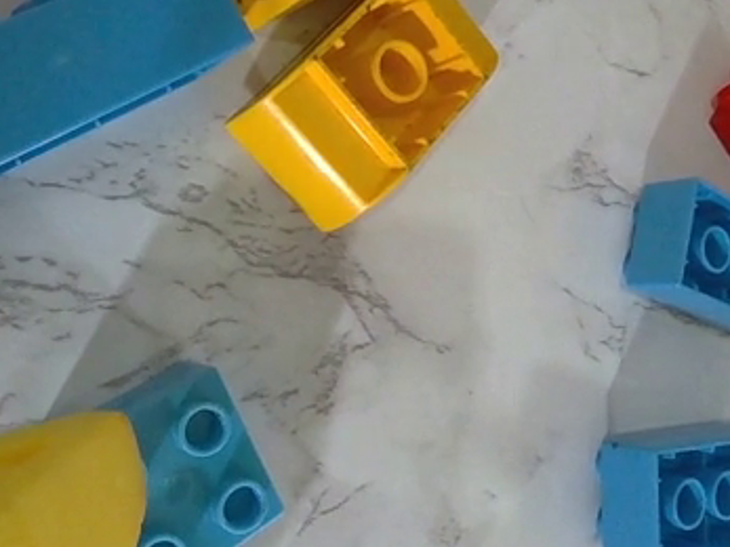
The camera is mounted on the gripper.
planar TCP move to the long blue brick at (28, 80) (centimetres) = 6.5 to the left, 2.8 up
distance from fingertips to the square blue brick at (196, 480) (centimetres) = 7.0
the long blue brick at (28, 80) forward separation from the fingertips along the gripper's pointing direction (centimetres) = 4.8
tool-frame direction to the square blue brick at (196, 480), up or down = down
